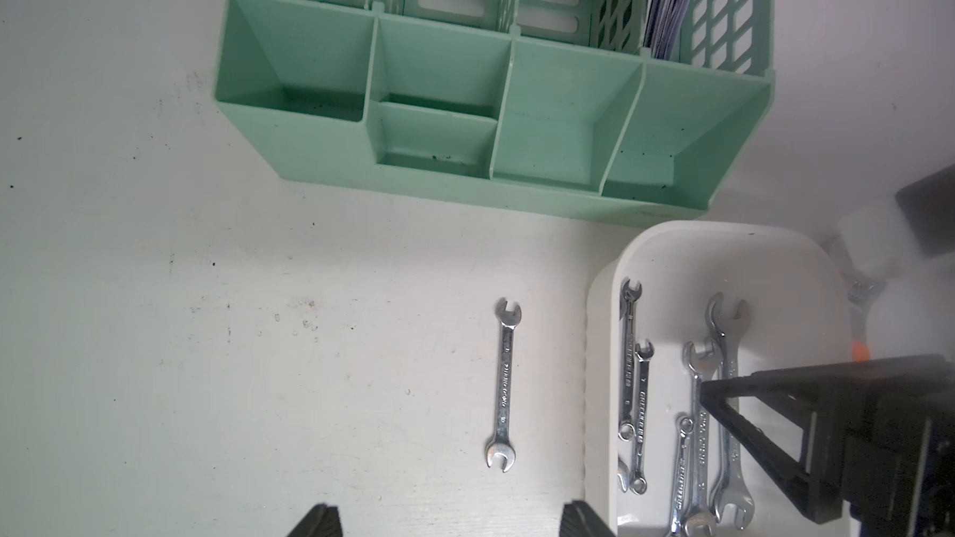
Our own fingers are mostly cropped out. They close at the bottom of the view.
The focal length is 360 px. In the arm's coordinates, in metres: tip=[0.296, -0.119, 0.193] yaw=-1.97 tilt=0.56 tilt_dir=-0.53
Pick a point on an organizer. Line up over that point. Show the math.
Organizer: at (434, 68)
Going straight down, the gripper lands at: (435, 408)
Error right in the picture ≈ -0.002 m
Error up in the picture ≈ 0.217 m
Picture right, in the arm's axes = (cos(yaw), sin(yaw)) = (cos(-1.97), sin(-1.97)) = (-0.389, -0.921)
Picture up, in the arm's axes = (-sin(yaw), cos(yaw)) = (0.921, -0.389)
Move = error right * picture right + error up * picture up = -0.002 * (-0.389, -0.921) + 0.217 * (0.921, -0.389) = (0.201, -0.083) m
Target = tip + move = (0.296, -0.119) + (0.201, -0.083) = (0.497, -0.202) m
Distance to move = sqrt(0.201^2 + (-0.083)^2) = 0.217 m
Lined up before the move (within 0.02 m)? 0.217 >= 0.02, so no
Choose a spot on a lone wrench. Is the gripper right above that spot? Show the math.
Lone wrench: at (503, 389)
Going straight down, the gripper lands at: (435, 408)
Error right in the picture ≈ 0.053 m
Error up in the picture ≈ 0.013 m
Picture right, in the arm's axes = (cos(yaw), sin(yaw)) = (cos(-1.97), sin(-1.97)) = (-0.389, -0.921)
Picture up, in the arm's axes = (-sin(yaw), cos(yaw)) = (0.921, -0.389)
Move = error right * picture right + error up * picture up = 0.053 * (-0.389, -0.921) + 0.013 * (0.921, -0.389) = (-0.009, -0.054) m
Target = tip + move = (0.296, -0.119) + (-0.009, -0.054) = (0.287, -0.173) m
Distance to move = sqrt((-0.009)^2 + (-0.054)^2) = 0.055 m
Lined up (within 0.02 m)? 0.055 >= 0.02, so no
